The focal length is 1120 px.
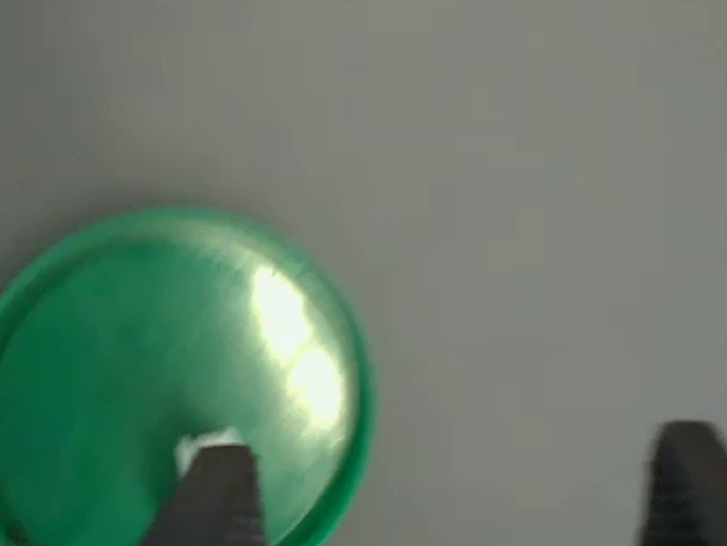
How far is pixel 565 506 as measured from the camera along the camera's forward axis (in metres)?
0.28

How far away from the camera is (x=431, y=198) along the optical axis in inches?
10.16

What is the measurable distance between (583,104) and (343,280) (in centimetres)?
7.1

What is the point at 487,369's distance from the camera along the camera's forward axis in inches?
10.58

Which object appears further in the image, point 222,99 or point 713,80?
point 713,80

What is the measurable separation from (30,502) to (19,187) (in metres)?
0.07

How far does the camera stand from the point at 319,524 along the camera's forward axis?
25.9 cm

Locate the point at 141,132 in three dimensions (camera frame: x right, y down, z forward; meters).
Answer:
(-0.047, -0.030, 0.241)

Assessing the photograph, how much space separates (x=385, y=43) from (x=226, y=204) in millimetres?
51

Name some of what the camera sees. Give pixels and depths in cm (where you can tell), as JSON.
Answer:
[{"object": "lid", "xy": [104, 359], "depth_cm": 24.5}, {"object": "terminal", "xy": [189, 450]}]

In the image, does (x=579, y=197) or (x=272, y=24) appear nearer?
(x=272, y=24)

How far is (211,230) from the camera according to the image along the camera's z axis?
0.24 meters

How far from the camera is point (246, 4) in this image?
241mm

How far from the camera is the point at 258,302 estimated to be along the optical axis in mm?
251

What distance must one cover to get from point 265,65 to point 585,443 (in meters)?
0.12

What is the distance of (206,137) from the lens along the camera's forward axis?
24.4cm

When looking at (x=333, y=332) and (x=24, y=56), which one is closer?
(x=24, y=56)

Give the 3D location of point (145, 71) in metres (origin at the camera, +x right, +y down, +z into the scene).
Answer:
(-0.046, -0.043, 0.239)
